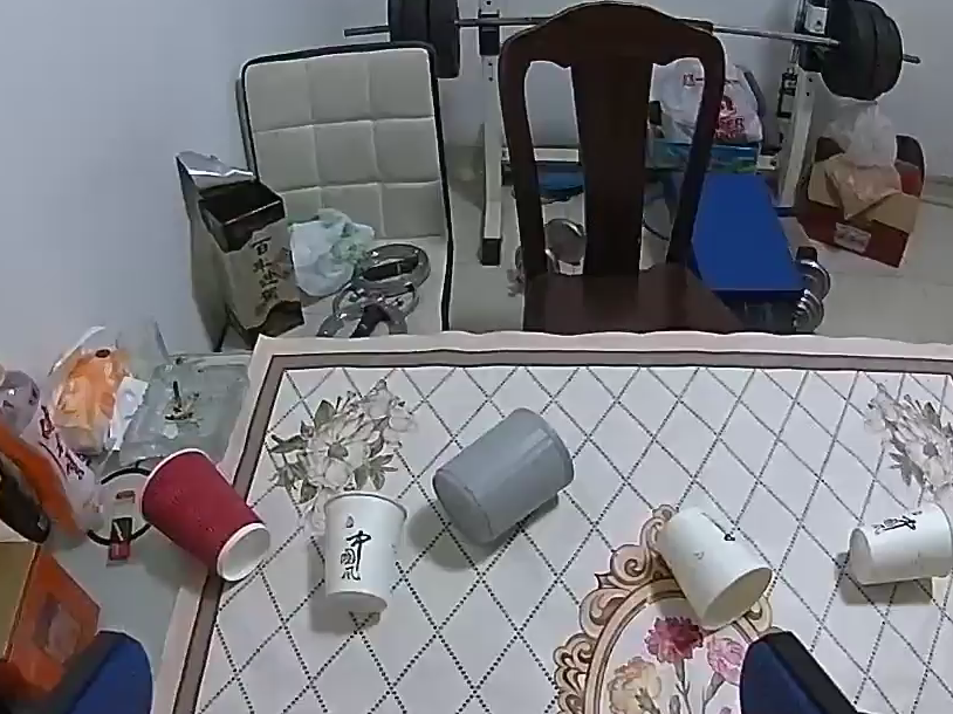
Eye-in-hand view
**Question:** Which of the grey cup at 491,485 or the white paper cup at 906,549 could be slid left, as the camera sees it, without getting any closer to the other?
**Answer:** the grey cup

**Question:** Suppose the grey cup at 491,485 gets towed away from the white paper cup at 906,549. Which side of the grey cup at 491,485 is at the front, right or left?
**Answer:** left

**Question:** If the camera rolled a half turn around its lens axis, which side of the image would the red paper cup at 191,501 be on, left or right?
**Answer:** right

**Question:** Which way should a virtual pan shift the view, right or left, so that the red paper cup at 191,501 drifts toward the centre?
**Answer:** left

